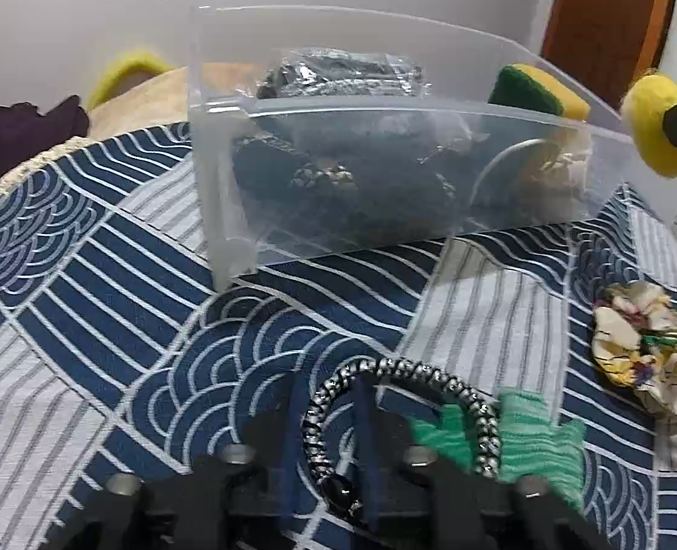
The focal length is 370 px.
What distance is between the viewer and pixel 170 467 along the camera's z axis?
0.096 metres

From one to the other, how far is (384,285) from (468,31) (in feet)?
0.759

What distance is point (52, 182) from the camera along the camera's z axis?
16.2 cm

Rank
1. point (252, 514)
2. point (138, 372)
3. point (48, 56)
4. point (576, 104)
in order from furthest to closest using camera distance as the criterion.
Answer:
point (48, 56) > point (576, 104) > point (138, 372) > point (252, 514)

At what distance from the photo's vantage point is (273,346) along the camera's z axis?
130 millimetres

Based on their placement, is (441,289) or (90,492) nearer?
(90,492)

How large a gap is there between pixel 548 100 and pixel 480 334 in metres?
0.108

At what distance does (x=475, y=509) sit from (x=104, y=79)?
1587mm

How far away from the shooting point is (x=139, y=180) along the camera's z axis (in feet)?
0.576

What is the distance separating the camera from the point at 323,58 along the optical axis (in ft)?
0.430

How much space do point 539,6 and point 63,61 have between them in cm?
248.1

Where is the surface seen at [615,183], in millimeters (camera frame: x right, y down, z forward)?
(181, -62, 190)

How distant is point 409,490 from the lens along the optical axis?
7.1 centimetres

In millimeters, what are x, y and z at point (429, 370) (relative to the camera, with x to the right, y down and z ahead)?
(33, 34, 129)

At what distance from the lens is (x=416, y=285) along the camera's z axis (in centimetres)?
15.7

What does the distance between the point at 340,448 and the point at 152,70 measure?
1525mm

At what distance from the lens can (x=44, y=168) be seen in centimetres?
16.1

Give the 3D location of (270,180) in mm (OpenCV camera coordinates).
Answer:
(-21, -30, 113)

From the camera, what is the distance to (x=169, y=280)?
140 mm

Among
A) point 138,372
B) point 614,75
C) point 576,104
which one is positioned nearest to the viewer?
point 138,372

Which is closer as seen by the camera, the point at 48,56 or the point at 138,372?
the point at 138,372

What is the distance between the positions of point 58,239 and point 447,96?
302 mm

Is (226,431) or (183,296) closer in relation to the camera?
(226,431)
